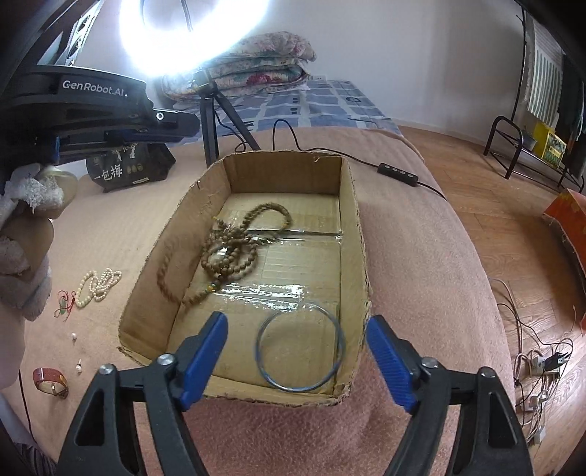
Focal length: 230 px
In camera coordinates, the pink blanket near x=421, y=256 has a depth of 0.23 m.
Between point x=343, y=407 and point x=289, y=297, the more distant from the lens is point x=289, y=297.
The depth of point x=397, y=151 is 0.39 m.
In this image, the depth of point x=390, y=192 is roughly 0.31 m.
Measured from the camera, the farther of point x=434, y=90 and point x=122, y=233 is point x=434, y=90.
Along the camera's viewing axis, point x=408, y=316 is 0.19 m out.
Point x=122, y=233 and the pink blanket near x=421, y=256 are 0.43 m apart.
